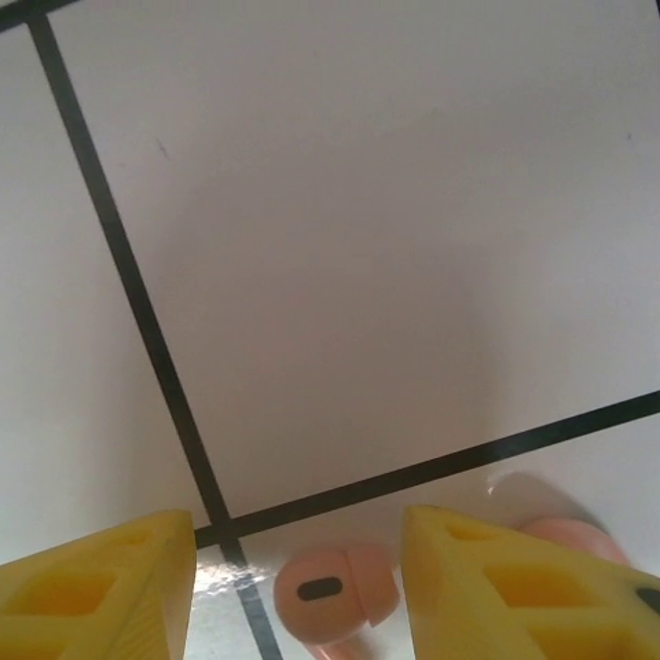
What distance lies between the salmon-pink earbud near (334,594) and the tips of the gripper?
0.4 inches
